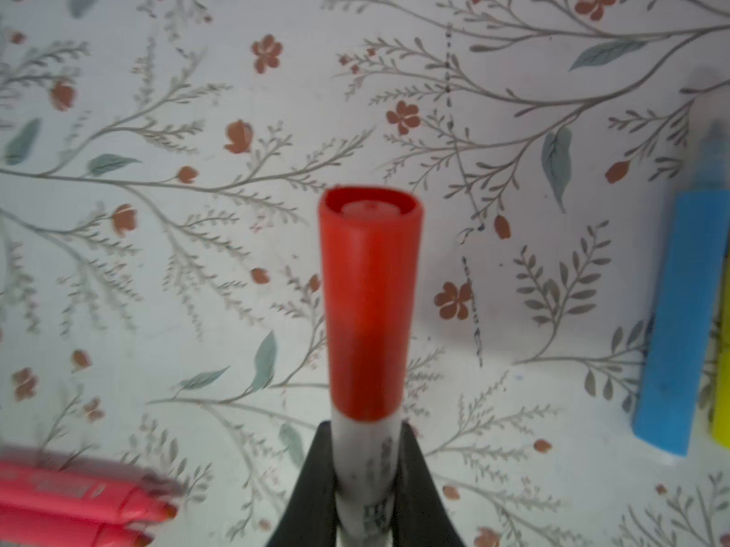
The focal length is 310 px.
What distance separates the surface at x=96, y=494 from the camera? In inches, please. A rough figure will do. 6
How far into the scene is the surface at x=47, y=87, counting from the camera? In inches, please. A rough figure will do. 6
I want to know how far the surface at x=483, y=495 is from the camera. In inches, please. A rough figure will do. 5
